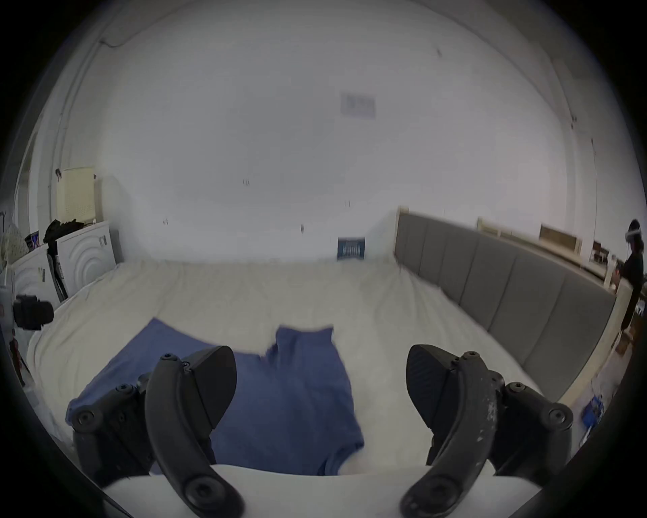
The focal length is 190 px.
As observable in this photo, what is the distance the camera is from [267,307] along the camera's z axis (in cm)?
63.5

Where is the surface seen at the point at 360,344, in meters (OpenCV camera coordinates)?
(0.099, 0.229, 0.477)

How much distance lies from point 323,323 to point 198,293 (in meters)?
0.530

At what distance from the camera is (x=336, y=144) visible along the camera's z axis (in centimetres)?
100.3

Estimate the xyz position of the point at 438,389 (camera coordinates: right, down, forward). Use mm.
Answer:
(52, 58, 63)

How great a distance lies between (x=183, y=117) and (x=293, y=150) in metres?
0.829

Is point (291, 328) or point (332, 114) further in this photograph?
point (332, 114)

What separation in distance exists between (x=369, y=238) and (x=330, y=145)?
63.4cm

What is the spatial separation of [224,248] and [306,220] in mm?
560

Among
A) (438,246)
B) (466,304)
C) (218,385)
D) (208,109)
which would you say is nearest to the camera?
(218,385)

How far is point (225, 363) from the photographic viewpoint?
85mm

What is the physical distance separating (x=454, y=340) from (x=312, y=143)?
115.0 centimetres

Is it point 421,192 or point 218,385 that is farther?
point 421,192

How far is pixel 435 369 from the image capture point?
0.071 m

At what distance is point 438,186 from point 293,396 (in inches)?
56.85

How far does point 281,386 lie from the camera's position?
0.343m

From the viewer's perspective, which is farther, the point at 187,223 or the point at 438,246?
the point at 187,223

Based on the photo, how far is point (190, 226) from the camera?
105.7 cm

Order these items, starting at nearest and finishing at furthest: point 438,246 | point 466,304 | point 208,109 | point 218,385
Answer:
1. point 218,385
2. point 466,304
3. point 438,246
4. point 208,109

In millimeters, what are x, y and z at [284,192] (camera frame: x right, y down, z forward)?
(-232, -393, 1069)

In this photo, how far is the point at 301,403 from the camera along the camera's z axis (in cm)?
30.6

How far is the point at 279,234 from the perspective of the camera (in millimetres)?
1145

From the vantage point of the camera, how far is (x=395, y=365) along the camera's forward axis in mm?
400
